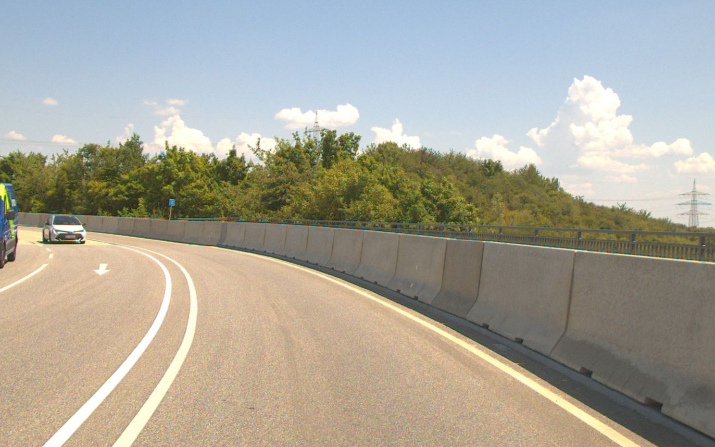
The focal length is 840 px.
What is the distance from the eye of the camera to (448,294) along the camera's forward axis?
1406cm

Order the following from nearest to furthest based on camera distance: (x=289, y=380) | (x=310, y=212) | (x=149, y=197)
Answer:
(x=289, y=380) → (x=310, y=212) → (x=149, y=197)

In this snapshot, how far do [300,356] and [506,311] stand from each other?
3.23 m

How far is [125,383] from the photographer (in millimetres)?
7662

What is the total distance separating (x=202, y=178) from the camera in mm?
75917

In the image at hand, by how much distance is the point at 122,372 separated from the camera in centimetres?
825

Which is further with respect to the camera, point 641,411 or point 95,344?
point 95,344

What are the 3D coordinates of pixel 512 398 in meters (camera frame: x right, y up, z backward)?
(1.32, -1.42, -7.19)

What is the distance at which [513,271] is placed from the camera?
36.6ft

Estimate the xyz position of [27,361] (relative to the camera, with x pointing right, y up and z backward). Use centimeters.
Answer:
(-353, -141, -899)

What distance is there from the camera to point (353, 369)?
857cm

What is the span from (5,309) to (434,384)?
29.9 ft

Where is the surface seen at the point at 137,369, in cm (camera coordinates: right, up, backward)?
(-222, -140, -848)

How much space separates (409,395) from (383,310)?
6.74 metres

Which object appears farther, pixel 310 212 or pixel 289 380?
pixel 310 212

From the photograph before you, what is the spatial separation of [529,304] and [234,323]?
4307 mm

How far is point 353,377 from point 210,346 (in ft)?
8.56

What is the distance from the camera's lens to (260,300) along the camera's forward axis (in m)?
15.5

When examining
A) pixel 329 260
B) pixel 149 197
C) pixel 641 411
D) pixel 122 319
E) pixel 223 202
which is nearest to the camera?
pixel 641 411

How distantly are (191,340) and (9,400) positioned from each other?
11.7ft

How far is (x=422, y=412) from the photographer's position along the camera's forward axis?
6.59 meters

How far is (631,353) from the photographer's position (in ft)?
24.4

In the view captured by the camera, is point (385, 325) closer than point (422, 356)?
No
